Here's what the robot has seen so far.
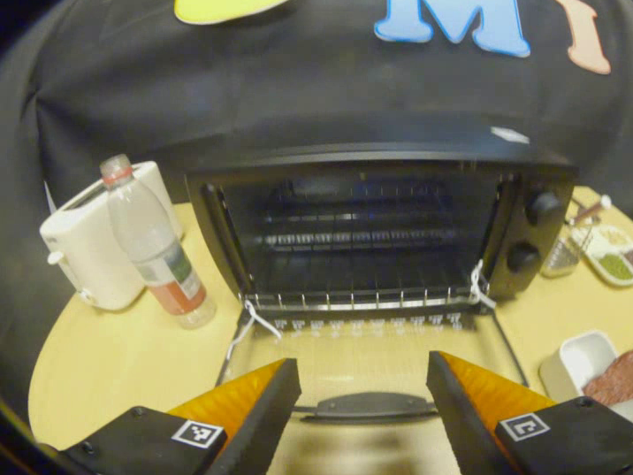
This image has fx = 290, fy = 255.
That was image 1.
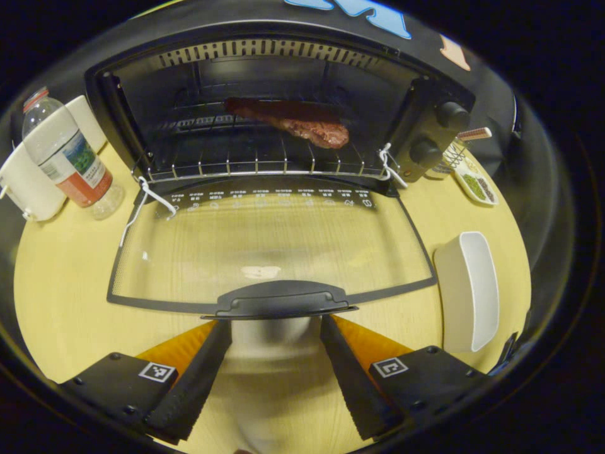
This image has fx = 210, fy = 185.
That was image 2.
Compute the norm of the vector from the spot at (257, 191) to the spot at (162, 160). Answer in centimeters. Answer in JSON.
{"value_cm": 11.8}
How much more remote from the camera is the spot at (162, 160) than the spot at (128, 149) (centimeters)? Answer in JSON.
{"value_cm": 5.0}
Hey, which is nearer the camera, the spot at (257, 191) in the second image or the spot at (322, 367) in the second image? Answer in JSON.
{"value": "spot at (322, 367) in the second image"}
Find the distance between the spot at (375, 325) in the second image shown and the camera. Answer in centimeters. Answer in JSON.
{"value_cm": 15.6}
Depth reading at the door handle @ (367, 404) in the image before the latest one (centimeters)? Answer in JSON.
{"value_cm": 20.9}
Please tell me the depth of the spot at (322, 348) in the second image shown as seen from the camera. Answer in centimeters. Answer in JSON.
{"value_cm": 14.2}
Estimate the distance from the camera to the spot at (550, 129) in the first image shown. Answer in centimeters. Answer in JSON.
{"value_cm": 42.4}
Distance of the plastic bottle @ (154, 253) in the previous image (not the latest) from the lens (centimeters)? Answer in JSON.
{"value_cm": 25.0}
